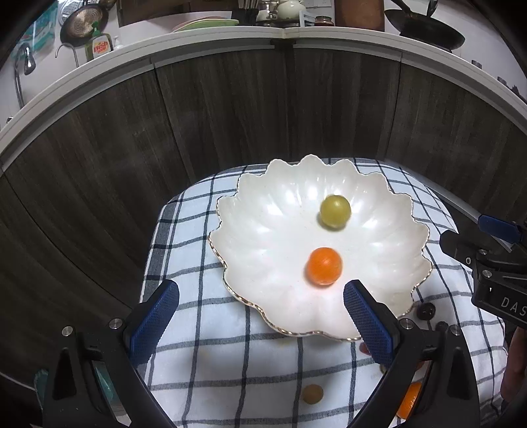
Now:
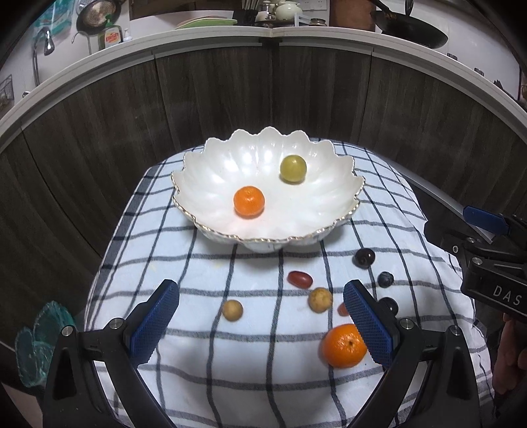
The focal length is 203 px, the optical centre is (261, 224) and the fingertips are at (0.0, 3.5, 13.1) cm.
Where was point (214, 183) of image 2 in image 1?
[257, 234]
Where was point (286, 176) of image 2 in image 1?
[327, 222]
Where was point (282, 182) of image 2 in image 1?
[326, 229]
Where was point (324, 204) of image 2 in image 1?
[388, 253]
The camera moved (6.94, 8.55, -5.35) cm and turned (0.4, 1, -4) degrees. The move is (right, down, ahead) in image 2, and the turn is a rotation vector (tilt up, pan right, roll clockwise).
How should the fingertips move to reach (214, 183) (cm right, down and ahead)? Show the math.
Same point in image 1: (257, 234)
Lens distortion: small
With the camera's turn undone = (257, 234) rotated by (-0.4, -1, 4) degrees = (253, 235)
Parallax in y = 235 - 183 = 52 px
Pixels from centre = 235 - 224 = 11 px
Depth = (focal length · move down - pixels from centre · move ahead) / parallax = (203 · 8.55 - 11 · (-5.35)) / 52 = (1735.65 - (-58.85)) / 52 = 1794.5 / 52 = 34.5 cm
Right of the camera ≈ -8.2 cm
Down from the camera ≈ -7.1 cm
From the fingertips = (right, down, depth) - fingertips = (-8.2, -7.1, 34.5) - (0.0, 3.5, 13.1) = (-8.2, -10.6, 21.4) cm
Between the fingers? no
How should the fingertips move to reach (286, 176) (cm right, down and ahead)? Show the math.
Same point in image 1: (327, 222)
Lens distortion: small
With the camera's turn undone = (327, 222) rotated by (-0.4, -1, 4) degrees = (323, 228)
Parallax in y = 228 - 176 = 52 px
Pixels from centre = 228 - 224 = 4 px
Depth = (focal length · move down - pixels from centre · move ahead) / parallax = (203 · 8.55 - 4 · (-5.35)) / 52 = (1735.65 - (-21.4)) / 52 = 1757.05 / 52 = 33.8 cm
Right of the camera = (x - centre x) · depth / focal length = (286 - 261) · 33.8 / 203 = 4.2 cm
Down from the camera = (y - centre y) · depth / focal length = (176 - 224) · 33.8 / 203 = -8.0 cm
From the fingertips = (right, down, depth) - fingertips = (4.2, -8.0, 33.8) - (0.0, 3.5, 13.1) = (4.2, -11.5, 20.7) cm
Between the fingers? no
